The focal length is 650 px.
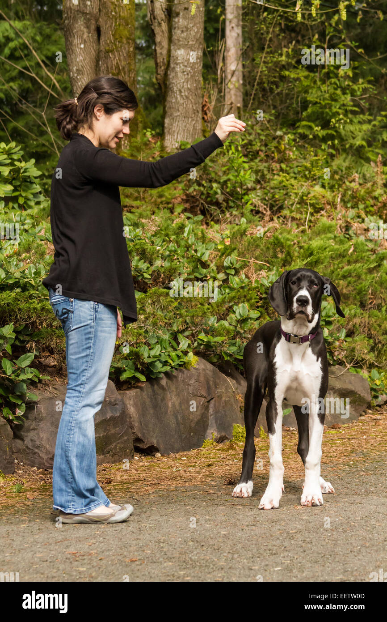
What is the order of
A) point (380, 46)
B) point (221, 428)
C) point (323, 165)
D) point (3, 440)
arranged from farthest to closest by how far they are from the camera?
point (380, 46) > point (323, 165) > point (221, 428) > point (3, 440)

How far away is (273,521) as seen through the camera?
4.05 meters

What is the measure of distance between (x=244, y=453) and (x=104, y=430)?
1.43m

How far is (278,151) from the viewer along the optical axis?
12.4 m

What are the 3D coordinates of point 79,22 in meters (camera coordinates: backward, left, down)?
(-10.42, 1.82, -4.61)

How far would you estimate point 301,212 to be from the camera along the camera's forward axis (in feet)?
35.1

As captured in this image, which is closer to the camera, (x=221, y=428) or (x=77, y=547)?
(x=77, y=547)

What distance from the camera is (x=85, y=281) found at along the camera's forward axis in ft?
13.0

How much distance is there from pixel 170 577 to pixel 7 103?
60.4 ft

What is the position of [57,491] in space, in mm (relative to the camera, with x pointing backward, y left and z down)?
(-4051, 843, 1121)

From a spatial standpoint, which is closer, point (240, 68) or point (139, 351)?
point (139, 351)

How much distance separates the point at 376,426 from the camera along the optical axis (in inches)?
291

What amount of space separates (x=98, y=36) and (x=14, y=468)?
7.86 metres

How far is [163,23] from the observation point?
11.9m

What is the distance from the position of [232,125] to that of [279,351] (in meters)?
1.61

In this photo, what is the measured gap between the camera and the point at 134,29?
10797 millimetres

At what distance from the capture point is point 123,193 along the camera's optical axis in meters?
10.0

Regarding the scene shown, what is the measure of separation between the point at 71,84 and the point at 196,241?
400 cm

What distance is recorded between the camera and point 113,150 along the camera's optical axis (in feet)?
34.6

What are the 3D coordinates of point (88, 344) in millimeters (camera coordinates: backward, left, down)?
(-4016, 646, 208)

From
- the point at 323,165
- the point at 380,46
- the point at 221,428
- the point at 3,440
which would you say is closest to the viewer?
the point at 3,440

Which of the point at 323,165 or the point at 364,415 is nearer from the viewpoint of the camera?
the point at 364,415

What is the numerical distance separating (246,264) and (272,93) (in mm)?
10875
